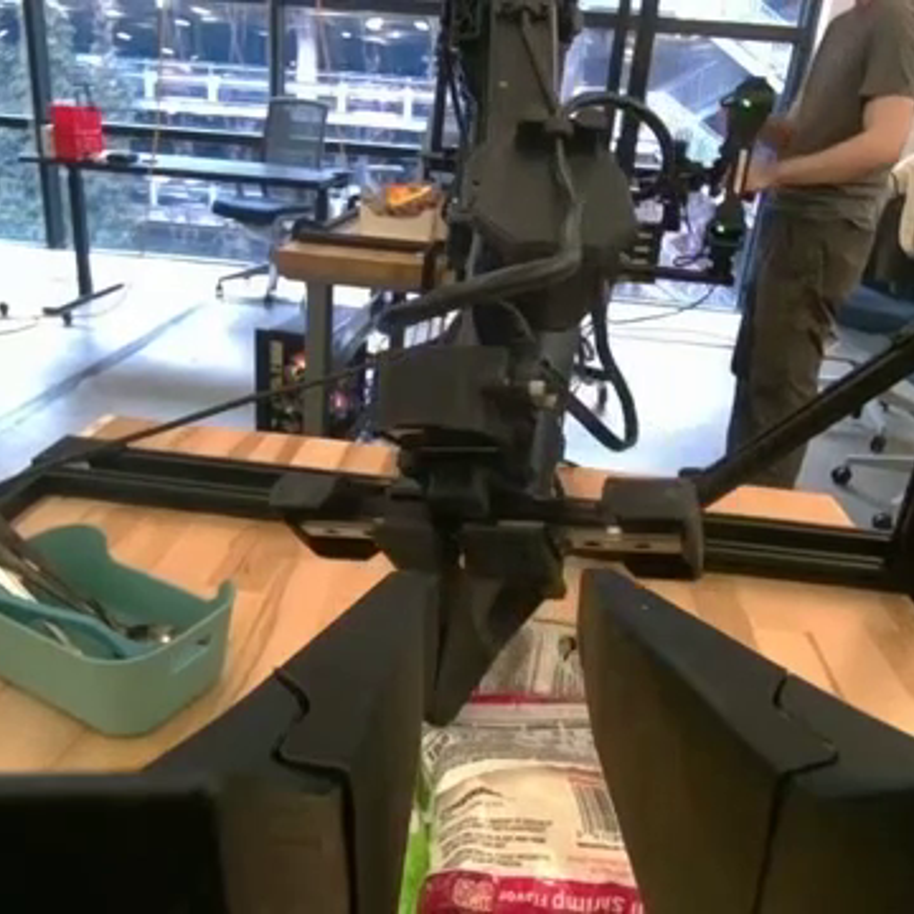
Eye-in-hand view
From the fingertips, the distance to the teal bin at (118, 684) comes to 14.7in.
